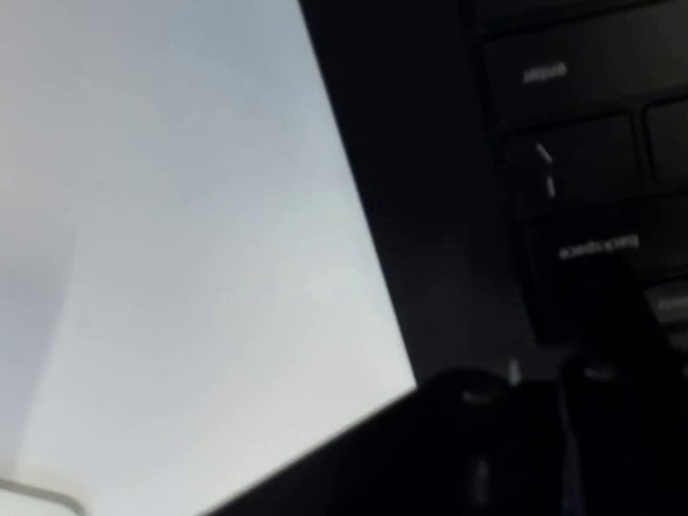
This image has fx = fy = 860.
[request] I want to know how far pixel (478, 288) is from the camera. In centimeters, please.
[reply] ~16 centimeters
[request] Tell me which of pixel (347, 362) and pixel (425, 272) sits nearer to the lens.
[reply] pixel (425, 272)
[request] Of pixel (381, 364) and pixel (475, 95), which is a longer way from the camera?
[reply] pixel (381, 364)
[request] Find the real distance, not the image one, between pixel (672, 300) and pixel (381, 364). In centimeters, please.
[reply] ~6 centimeters
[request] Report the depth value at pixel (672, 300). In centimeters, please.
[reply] ~16 centimeters
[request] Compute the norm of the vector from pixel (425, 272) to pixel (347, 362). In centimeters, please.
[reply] ~3 centimeters
